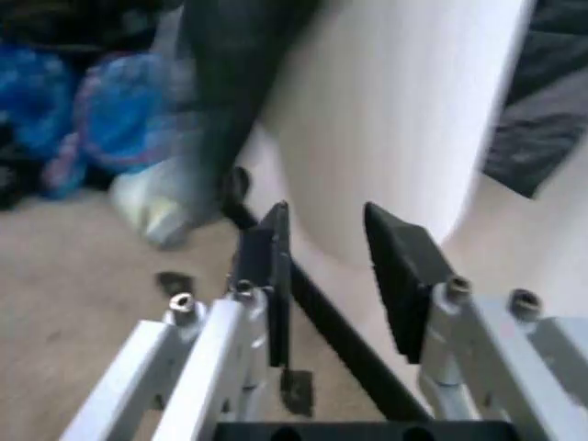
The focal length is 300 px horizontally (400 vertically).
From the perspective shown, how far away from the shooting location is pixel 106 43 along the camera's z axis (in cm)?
57.2

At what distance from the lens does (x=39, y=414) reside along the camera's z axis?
0.919 feet

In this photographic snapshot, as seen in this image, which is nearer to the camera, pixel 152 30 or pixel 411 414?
pixel 411 414

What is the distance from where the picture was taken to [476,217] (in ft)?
1.243

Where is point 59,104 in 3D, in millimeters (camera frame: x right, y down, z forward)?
(-428, -165, 544)

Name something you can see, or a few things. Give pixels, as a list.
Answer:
- bin (395, 119)

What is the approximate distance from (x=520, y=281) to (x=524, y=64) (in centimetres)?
18.3

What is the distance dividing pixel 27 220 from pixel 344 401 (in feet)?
1.731

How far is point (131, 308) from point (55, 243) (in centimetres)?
15.1

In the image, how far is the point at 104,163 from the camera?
1.828 feet

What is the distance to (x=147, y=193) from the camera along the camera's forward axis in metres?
0.533

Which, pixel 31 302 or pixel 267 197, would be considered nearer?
pixel 31 302

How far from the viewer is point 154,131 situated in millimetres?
583

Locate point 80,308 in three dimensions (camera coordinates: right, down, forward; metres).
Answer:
(-0.274, 0.082, 0.384)

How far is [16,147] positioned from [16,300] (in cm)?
24.7

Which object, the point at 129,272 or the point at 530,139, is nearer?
the point at 530,139

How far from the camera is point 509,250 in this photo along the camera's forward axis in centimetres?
35.5

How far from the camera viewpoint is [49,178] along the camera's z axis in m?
0.510
